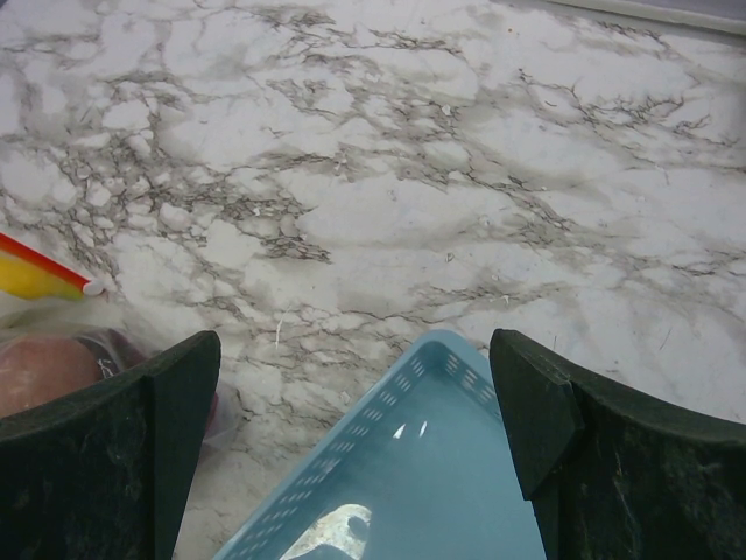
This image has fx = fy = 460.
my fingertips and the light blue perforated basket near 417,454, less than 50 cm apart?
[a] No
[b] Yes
b
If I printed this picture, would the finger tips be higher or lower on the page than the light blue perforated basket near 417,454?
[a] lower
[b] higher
b
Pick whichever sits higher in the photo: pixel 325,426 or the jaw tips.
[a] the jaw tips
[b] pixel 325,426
a
